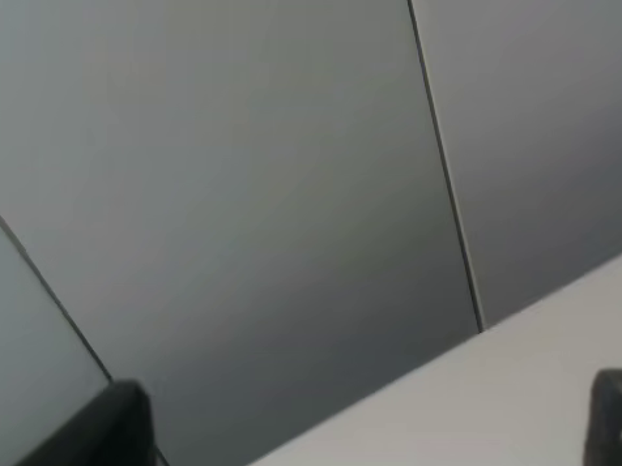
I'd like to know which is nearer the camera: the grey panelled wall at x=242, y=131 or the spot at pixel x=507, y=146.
The grey panelled wall at x=242, y=131

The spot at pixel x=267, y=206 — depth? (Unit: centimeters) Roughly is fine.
Approximately 77 centimeters

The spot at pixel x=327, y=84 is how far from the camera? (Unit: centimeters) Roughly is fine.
Approximately 72 centimeters

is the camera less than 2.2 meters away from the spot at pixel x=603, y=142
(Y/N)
Y

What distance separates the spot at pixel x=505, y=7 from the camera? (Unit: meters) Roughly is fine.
Approximately 0.75 meters

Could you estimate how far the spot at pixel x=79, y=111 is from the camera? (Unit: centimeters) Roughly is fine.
Approximately 65 centimeters

